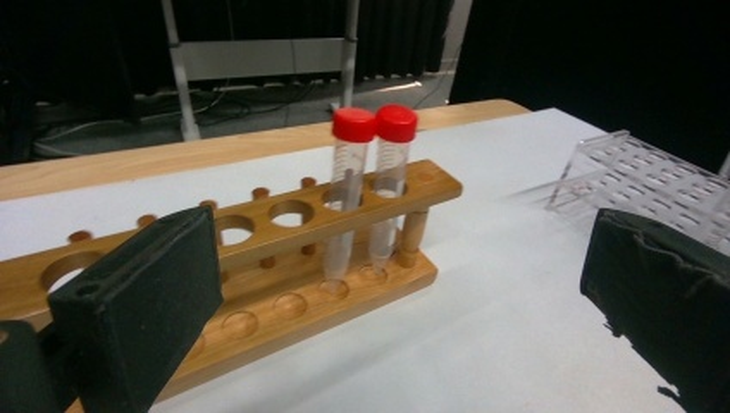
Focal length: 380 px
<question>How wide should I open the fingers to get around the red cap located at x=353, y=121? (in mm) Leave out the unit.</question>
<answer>20</answer>
